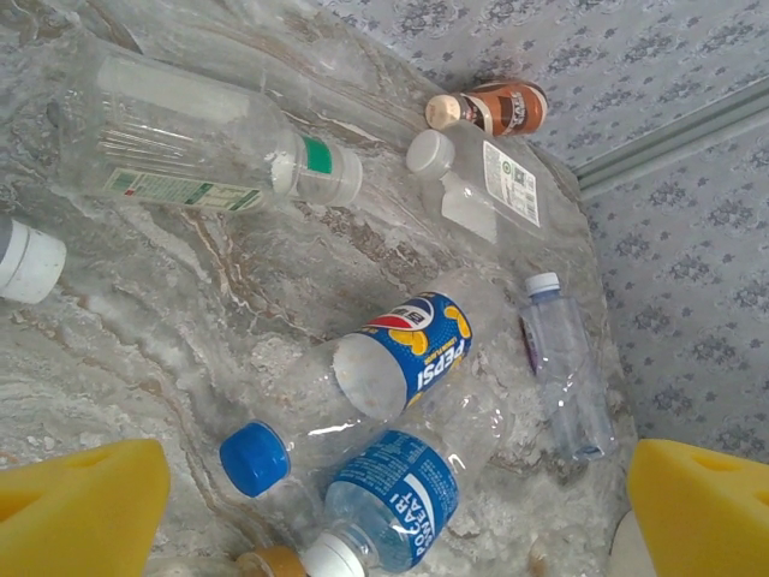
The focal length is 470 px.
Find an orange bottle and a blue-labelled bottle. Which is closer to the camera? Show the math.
Orange bottle: at (502, 108), depth ≈ 48.7 cm
Blue-labelled bottle: at (356, 381), depth ≈ 24.5 cm
Compare the depths: 24.5 < 48.7
Answer: blue-labelled bottle
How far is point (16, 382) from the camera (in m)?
0.195
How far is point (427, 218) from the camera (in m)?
0.426
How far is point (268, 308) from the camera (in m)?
0.288
